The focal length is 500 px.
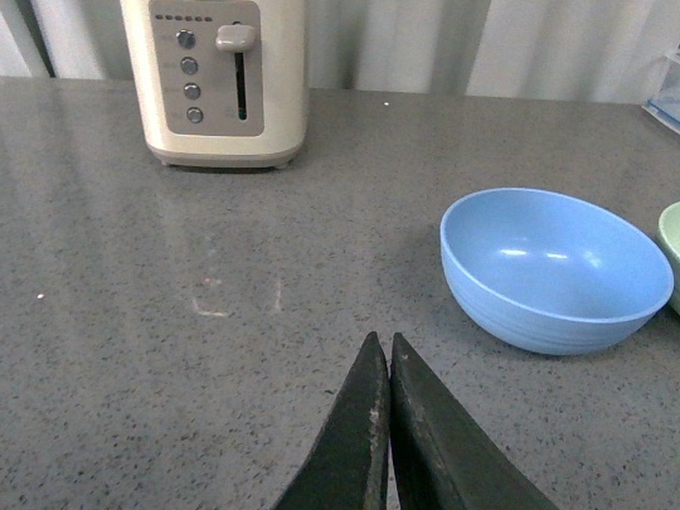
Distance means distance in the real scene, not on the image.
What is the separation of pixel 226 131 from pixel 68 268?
173 mm

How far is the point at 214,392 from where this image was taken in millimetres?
272

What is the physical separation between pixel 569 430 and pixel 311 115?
459mm

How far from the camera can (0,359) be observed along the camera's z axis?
0.925 feet

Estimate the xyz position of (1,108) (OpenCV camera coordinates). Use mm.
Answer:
(-406, -176, 587)

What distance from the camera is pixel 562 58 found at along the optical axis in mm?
674

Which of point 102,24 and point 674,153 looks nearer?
point 674,153

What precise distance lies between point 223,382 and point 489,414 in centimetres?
14.5

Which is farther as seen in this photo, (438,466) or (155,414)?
(155,414)

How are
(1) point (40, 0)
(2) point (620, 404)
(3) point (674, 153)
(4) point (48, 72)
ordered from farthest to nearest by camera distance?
(4) point (48, 72) → (1) point (40, 0) → (3) point (674, 153) → (2) point (620, 404)

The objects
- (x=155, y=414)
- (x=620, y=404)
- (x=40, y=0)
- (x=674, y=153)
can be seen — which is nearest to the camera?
(x=155, y=414)

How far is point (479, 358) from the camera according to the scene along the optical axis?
0.302 m

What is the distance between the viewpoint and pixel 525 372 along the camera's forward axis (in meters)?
0.296

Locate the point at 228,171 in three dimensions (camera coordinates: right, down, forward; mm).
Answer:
(-107, -80, 478)

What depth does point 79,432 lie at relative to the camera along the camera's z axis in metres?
0.248

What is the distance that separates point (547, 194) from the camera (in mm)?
354

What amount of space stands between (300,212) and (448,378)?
198 millimetres

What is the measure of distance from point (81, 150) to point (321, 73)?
0.339 meters

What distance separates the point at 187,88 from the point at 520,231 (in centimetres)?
28.8

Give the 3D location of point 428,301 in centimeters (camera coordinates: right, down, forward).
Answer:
(6.0, 3.1, 34.1)

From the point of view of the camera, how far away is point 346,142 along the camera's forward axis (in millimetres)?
547

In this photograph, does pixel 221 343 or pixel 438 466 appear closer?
pixel 438 466

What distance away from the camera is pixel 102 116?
1.897ft
